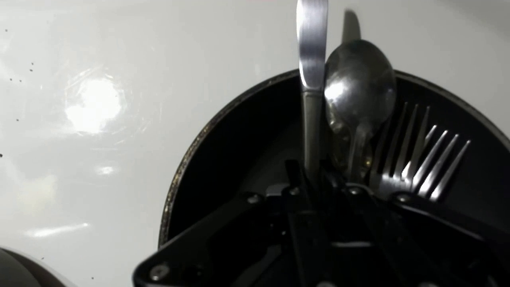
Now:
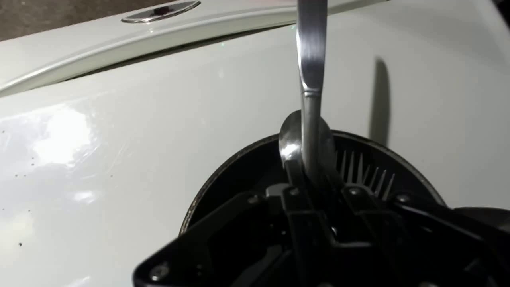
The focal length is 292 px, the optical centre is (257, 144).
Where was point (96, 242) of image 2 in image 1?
[85, 169]
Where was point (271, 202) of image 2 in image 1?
on the gripper
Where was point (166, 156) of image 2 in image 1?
[182, 84]
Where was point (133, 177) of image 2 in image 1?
[140, 102]
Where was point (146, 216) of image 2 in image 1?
[147, 148]
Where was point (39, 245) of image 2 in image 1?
[21, 161]
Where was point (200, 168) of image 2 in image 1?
[219, 103]
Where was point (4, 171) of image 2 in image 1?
out of view
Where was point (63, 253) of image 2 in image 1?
[46, 174]
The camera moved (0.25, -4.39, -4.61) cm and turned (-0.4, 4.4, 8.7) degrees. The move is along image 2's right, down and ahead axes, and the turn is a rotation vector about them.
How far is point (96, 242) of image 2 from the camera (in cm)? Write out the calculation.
Match in image 1: (85, 169)
Lens distortion: small
With the camera's turn undone = (85, 169) rotated by (0.4, -4.4, -8.7) degrees = (60, 197)
Parallax in y = 197 - 242 = -45 px
Pixels from centre = 197 - 144 = 53 px
Depth = (focal length · move down - pixels from centre · move ahead) / parallax = (292 · (-4.39) - 53 · (-4.61)) / (-45) = (-1281.88 - (-244.33)) / (-45) = -1037.55 / (-45) = 23.1 cm
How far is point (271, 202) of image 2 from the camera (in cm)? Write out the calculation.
Match in image 1: it moves with the camera, so can't triangulate
Depth ≈ 12.7 cm
